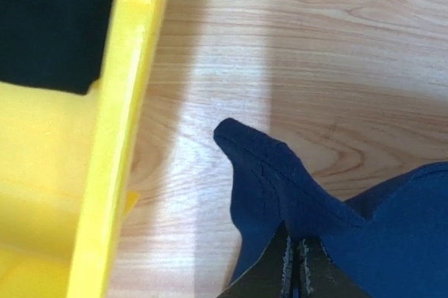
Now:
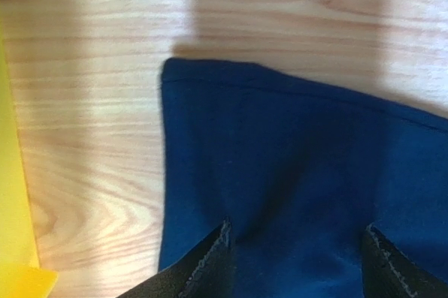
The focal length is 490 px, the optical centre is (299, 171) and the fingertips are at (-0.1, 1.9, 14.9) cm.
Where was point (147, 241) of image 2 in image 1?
[205, 180]
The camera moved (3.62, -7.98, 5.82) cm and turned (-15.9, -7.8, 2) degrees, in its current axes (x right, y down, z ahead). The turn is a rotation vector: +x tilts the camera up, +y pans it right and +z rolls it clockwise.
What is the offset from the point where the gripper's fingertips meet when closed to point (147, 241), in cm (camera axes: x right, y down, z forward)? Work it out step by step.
Same point in image 1: (205, 180)
Lens distortion: small
With the camera's turn undone = (205, 180) rotated by (15.9, 7.8, -2) degrees = (269, 44)
Disparity in y = 44 - 241 = -197 px
Pixels from centre = 44 - 171 = -127 px
Depth = (focal length * move down - pixels from centre * move ahead) / disparity = (490 * (-7.98) - (-127) * 5.82) / (-197) = (-3910.2 - (-739.14)) / (-197) = -3171.06 / (-197) = 16.1 cm
Right of the camera = (x - centre x) * depth / focal length = (147 - 299) * 16.1 / 490 = -5.0 cm
Down from the camera = (y - centre y) * depth / focal length = (241 - 171) * 16.1 / 490 = 2.3 cm
Offset = (right, down, depth) - fingertips = (-5.0, 2.3, 16.1) - (-0.1, 1.9, 14.9) = (-4.9, 0.4, 1.2) cm
Would closing now pinch that exact spot? maybe
